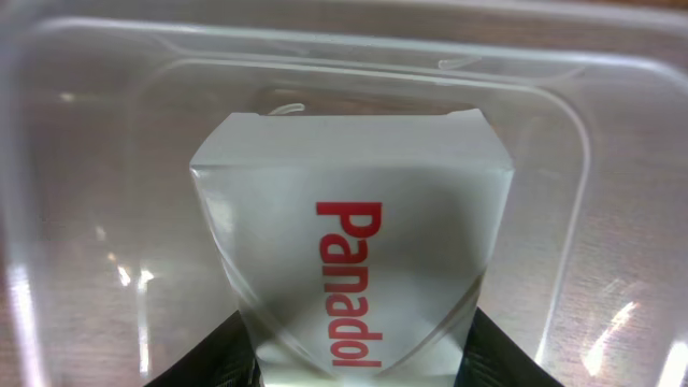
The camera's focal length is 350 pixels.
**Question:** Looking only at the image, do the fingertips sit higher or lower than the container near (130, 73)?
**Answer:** lower

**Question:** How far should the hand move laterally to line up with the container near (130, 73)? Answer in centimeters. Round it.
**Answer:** left 10 cm

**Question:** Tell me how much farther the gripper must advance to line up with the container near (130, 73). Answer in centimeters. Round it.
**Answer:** 10 cm

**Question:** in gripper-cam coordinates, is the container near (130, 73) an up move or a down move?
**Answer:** up

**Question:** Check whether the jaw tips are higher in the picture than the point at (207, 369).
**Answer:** yes

